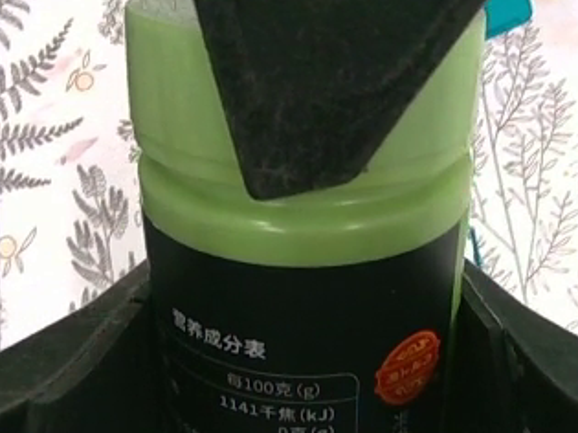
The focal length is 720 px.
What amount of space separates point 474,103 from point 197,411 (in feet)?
0.194

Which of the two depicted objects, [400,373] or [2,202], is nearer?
[400,373]

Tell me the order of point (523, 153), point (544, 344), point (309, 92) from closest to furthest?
1. point (309, 92)
2. point (544, 344)
3. point (523, 153)

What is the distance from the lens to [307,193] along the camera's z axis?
9.0cm

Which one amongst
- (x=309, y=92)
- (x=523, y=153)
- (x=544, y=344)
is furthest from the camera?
(x=523, y=153)

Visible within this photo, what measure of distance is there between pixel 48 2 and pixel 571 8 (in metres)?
0.215

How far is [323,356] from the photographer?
0.097 meters

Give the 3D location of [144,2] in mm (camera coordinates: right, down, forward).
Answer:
(-20, -30, 99)

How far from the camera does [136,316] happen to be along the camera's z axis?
109mm

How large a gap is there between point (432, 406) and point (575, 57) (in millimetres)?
215

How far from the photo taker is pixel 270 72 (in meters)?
0.072

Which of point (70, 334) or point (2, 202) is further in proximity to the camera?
point (2, 202)

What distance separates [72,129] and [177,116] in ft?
0.704

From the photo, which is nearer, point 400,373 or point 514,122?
point 400,373

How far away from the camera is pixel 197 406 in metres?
0.106

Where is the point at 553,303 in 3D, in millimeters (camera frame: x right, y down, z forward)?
(100, 33, 270)

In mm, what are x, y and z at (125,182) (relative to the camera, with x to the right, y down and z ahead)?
(-65, -14, 289)

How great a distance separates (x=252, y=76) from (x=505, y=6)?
0.632 ft

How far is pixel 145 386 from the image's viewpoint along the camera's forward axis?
11.4cm

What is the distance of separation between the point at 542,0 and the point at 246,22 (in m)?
0.249

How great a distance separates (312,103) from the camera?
7.4 cm

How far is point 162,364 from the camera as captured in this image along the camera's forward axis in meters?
0.116

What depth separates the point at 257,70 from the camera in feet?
0.234
